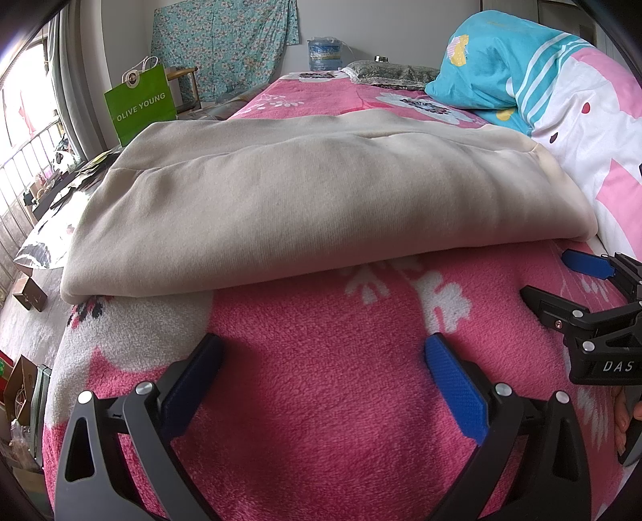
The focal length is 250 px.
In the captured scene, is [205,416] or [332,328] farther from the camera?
[332,328]

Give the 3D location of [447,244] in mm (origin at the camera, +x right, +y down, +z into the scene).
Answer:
(67, -14, 118)

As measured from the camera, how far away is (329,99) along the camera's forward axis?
411 mm

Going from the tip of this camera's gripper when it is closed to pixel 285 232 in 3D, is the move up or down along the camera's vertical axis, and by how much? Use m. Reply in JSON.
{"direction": "up", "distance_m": 0.051}

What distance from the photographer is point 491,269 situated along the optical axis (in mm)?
127

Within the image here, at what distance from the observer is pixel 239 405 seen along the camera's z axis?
0.09 meters

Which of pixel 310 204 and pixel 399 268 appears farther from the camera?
pixel 399 268

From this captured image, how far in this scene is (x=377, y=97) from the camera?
0.45m

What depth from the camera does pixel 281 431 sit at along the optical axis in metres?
0.08

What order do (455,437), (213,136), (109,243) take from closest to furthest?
(455,437) < (109,243) < (213,136)

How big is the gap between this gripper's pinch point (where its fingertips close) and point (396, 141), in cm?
12.4

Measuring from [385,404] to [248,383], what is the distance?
0.06 metres

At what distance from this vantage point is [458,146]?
0.14 m

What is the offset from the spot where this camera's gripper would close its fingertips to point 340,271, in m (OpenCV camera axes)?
(0.011, -0.035, -0.002)

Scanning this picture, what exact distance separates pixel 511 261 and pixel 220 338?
7.09 inches

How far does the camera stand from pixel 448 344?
0.10 m

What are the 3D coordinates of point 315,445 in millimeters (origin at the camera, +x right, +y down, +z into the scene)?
(-2, 67, 79)

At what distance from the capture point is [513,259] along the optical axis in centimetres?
13.4

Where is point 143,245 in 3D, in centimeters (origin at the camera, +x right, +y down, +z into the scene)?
(-8.2, -1.2, 9.5)

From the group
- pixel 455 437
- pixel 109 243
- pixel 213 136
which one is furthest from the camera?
pixel 213 136

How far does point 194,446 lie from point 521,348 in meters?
0.16

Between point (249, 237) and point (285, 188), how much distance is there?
0.03 meters

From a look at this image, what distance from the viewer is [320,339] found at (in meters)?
0.11

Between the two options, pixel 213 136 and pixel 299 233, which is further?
pixel 213 136

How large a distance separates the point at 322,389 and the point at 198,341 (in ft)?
0.20

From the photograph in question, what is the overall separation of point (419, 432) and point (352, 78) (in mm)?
815

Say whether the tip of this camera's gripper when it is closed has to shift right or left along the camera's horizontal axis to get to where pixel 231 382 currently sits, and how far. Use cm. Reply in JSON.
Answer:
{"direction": "left", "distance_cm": 3.8}
